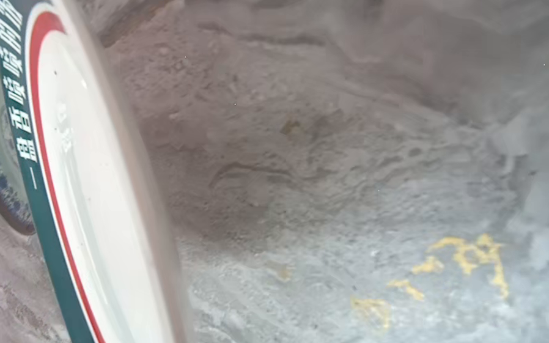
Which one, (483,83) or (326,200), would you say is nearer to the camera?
(483,83)

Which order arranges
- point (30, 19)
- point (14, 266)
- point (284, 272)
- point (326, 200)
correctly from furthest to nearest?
point (14, 266), point (284, 272), point (326, 200), point (30, 19)

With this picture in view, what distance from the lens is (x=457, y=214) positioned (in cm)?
14.4

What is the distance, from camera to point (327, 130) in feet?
0.526

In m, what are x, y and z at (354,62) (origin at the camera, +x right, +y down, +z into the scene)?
(0.025, -0.034, 0.148)

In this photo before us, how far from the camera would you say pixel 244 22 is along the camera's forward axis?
0.548ft

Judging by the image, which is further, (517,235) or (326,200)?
(326,200)

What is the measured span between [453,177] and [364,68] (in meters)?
0.043

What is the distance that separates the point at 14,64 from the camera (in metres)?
0.146

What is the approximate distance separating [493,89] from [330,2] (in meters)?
0.055

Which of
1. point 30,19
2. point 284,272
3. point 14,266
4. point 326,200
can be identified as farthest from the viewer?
point 14,266

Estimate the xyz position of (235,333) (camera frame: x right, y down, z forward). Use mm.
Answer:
(-22, 83, 221)

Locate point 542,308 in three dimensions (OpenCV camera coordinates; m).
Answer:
(0.077, 0.039, 0.138)

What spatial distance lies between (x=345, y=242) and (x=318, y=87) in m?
0.057

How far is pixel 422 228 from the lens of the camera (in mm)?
151

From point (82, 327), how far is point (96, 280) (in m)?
0.036

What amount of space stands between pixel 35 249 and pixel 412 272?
35.3cm

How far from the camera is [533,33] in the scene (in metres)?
0.123

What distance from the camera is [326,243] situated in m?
0.173

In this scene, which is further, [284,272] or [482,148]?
[284,272]

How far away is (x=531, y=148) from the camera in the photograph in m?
0.129

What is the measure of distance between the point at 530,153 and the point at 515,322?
0.166 feet

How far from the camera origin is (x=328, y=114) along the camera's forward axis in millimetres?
158
